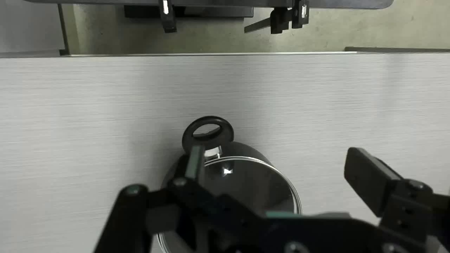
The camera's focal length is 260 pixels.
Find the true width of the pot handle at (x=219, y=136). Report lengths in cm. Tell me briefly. It's about 5.3 cm across.
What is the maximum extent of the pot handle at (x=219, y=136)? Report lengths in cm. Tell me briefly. It's 8.1 cm long.
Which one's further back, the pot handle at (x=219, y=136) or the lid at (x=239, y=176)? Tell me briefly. the lid
